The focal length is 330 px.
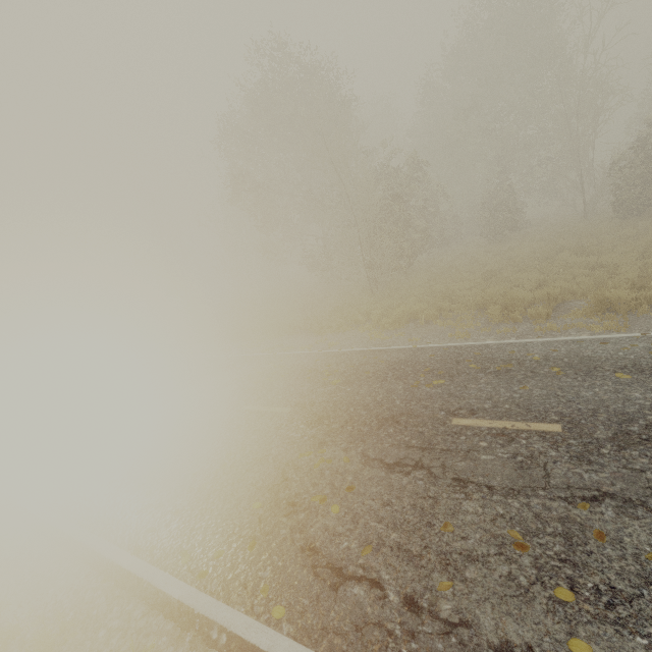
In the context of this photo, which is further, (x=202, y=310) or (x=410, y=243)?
(x=202, y=310)

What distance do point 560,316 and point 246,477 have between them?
29.7 ft

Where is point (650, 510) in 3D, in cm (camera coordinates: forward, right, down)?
(336, 334, 190)

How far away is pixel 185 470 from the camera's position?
627cm

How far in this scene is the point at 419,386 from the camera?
22.6 ft

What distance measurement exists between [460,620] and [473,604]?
187 mm

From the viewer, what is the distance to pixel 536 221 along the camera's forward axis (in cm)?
2712

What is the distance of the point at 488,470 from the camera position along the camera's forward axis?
4.37 m

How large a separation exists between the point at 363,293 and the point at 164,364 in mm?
10105

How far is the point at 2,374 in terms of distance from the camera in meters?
24.0

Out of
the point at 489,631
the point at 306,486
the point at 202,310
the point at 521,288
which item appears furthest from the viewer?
the point at 202,310

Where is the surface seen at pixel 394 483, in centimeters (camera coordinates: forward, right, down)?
(459, 97, 222)

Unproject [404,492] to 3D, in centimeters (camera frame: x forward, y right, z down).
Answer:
(440, 107, 225)

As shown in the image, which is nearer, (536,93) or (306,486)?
(306,486)

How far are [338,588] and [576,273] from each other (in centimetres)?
1312

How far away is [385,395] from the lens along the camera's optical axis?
6887 millimetres

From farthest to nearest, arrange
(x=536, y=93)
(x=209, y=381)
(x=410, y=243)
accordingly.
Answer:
1. (x=536, y=93)
2. (x=410, y=243)
3. (x=209, y=381)

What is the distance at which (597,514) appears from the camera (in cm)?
346

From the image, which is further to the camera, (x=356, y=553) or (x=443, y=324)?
(x=443, y=324)

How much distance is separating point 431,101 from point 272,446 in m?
30.1

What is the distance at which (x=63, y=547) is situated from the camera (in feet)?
17.6

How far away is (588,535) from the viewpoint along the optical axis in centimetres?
330

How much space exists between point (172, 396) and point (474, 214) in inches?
1076
